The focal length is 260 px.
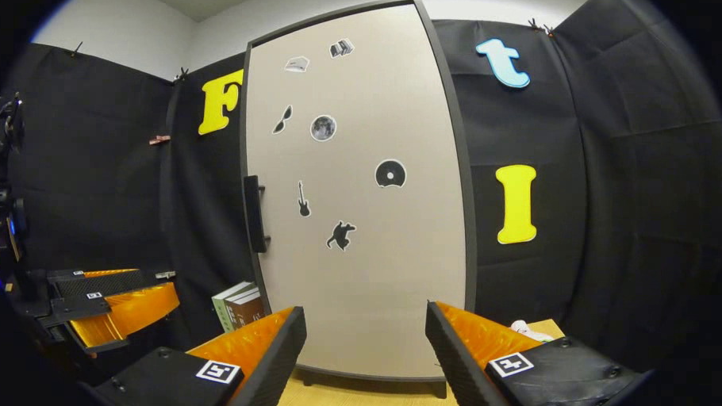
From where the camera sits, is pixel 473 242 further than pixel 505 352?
Yes

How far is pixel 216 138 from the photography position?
2.510ft

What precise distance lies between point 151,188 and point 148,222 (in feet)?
0.478

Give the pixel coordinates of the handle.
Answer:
[253,213]

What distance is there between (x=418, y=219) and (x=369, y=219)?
7.0cm

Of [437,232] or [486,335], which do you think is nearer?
[486,335]

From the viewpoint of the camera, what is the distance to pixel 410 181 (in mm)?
340

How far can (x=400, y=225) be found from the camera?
1.146 ft

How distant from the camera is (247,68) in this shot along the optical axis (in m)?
0.400

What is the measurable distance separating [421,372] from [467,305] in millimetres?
181

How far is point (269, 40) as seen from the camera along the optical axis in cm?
39.1

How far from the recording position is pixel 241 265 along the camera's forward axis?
2.552 feet

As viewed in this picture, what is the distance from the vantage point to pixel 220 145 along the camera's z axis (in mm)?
765

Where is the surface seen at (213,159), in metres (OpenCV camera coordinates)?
(-0.512, -0.166, 0.770)

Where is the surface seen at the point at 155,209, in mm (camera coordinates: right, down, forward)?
(-764, 38, 721)

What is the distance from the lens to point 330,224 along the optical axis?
1.244ft

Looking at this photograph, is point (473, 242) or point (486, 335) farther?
point (473, 242)

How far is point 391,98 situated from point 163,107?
997 millimetres
